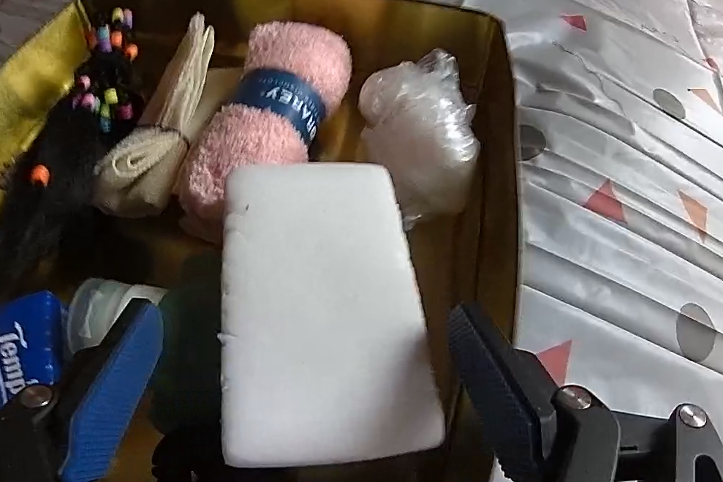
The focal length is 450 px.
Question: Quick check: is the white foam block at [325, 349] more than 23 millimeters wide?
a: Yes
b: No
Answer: a

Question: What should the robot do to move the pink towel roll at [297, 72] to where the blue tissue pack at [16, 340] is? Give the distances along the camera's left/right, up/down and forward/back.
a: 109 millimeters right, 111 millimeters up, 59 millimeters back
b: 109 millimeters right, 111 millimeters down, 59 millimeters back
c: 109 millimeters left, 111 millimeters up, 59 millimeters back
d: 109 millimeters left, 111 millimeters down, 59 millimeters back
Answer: d

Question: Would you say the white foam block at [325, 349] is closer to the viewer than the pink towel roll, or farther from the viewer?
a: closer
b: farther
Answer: a

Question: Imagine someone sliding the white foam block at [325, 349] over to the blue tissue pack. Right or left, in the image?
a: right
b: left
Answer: b

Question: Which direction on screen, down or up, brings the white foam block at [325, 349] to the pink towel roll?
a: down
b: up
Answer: b

